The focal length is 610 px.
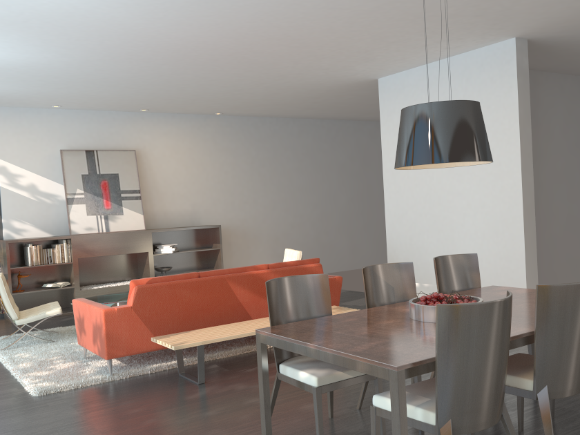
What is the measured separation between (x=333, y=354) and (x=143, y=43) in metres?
4.43

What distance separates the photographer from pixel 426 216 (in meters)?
8.10

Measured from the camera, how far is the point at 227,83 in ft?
27.6

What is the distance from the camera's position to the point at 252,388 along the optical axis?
4802 millimetres

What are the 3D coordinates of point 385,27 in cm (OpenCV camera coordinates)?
(96, -190, 616)

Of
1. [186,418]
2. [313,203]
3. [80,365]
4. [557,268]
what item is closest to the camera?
[186,418]

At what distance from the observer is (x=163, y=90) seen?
28.5ft

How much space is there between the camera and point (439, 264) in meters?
4.67

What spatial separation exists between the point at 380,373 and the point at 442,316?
0.37 metres

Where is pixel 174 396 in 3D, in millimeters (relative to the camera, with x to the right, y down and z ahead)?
(-892, 1382, 4697)

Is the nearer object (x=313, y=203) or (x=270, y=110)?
(x=270, y=110)

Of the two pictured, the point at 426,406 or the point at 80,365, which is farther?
the point at 80,365

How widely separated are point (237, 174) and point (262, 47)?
4905 mm

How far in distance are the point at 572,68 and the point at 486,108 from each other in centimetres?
250

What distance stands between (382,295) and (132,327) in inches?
90.1

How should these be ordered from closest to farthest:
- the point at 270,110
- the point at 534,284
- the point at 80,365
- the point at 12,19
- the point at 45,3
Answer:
the point at 45,3 < the point at 12,19 < the point at 80,365 < the point at 534,284 < the point at 270,110

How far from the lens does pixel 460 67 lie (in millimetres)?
7506

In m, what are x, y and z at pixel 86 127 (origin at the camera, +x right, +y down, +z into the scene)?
(-3.27, -1.45, 9.86)

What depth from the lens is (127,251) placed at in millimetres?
9499

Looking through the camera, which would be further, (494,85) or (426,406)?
(494,85)

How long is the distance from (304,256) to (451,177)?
5.00m

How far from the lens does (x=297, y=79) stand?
8406 millimetres

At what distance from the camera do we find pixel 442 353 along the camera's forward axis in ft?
8.51
